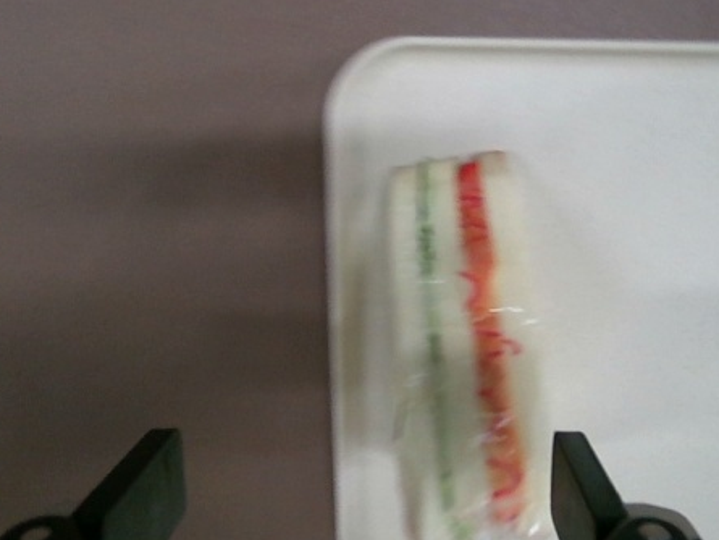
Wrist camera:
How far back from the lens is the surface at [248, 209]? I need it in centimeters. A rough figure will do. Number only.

28

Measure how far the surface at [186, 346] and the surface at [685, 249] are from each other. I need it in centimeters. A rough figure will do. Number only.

23

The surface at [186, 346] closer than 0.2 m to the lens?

no

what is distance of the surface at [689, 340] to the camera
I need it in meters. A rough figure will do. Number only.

0.27

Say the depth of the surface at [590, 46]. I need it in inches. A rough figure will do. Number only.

9

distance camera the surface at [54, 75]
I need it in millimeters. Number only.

271

